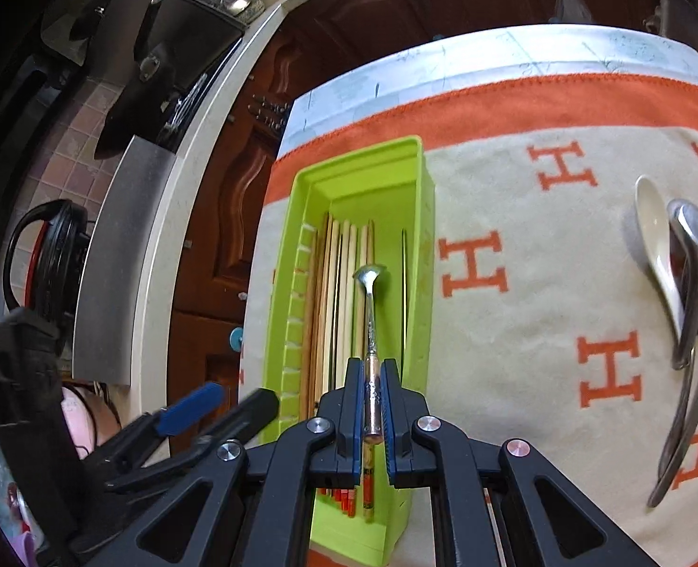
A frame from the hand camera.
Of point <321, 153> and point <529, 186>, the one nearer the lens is point <529, 186>.
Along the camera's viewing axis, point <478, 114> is 21.1 cm out.
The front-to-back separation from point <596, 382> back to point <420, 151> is 5.7 cm.
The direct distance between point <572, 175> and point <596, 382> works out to 14.7 cm.
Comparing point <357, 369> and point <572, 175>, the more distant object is point <572, 175>.
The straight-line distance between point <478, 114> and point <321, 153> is 17.7 cm.
